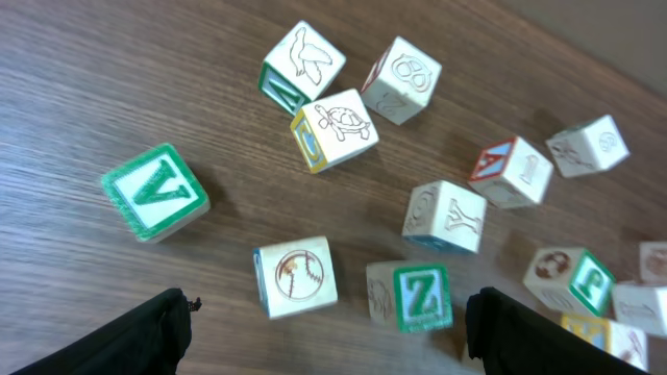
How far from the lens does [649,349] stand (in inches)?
9.56

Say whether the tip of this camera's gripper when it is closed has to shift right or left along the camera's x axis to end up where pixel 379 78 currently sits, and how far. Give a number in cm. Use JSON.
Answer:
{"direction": "right", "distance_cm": 2.5}

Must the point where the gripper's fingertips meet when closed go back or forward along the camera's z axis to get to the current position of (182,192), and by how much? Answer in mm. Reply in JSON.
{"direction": "forward", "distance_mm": 39}

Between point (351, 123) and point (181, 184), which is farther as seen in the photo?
point (351, 123)

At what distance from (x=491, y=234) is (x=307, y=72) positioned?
0.152 meters

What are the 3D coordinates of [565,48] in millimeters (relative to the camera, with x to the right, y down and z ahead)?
(188, -114, 272)

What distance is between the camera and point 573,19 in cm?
25.2

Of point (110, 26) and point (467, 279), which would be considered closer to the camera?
point (110, 26)

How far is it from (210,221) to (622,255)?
29.4cm

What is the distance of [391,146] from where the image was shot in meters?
0.204

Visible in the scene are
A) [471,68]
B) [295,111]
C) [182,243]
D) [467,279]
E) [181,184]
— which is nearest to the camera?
[181,184]

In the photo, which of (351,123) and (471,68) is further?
(471,68)

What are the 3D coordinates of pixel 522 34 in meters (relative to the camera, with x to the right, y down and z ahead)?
(0.146, -0.119, 0.259)

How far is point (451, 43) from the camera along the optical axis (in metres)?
0.234

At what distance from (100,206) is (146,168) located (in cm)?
4.0

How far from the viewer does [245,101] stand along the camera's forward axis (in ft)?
0.592

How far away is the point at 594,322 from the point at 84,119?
0.298 meters

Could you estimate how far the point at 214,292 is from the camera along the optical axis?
15.9cm

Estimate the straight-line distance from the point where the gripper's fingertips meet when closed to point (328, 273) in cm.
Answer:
5.3

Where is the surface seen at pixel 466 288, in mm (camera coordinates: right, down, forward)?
(80, 60, 204)

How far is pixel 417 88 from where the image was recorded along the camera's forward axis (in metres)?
0.178

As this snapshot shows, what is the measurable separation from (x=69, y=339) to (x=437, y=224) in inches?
6.70

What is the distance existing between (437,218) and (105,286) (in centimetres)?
15.6

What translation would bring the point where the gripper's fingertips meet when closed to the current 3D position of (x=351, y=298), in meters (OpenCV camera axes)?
(0.010, 0.025, 0.085)

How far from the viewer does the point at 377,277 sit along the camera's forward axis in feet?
0.561

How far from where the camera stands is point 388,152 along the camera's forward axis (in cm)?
20.3

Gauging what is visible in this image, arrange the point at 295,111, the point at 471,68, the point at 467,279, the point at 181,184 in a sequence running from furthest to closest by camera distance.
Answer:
the point at 471,68 > the point at 467,279 > the point at 295,111 > the point at 181,184
